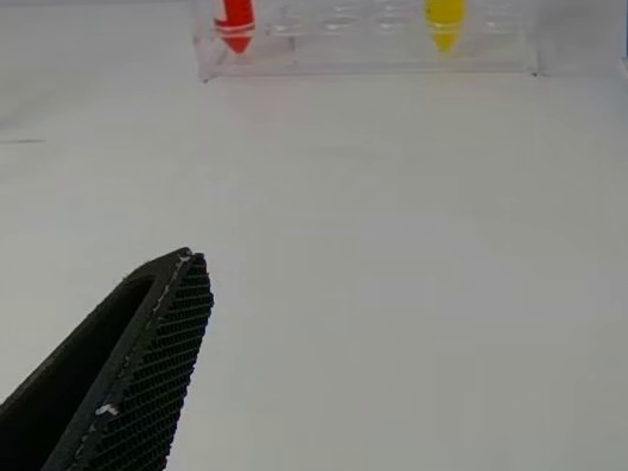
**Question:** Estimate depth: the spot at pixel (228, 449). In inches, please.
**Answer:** 10.7 in

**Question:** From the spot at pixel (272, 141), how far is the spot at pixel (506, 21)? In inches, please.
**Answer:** 8.0 in

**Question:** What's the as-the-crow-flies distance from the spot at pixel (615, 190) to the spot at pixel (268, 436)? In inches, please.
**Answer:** 9.0 in

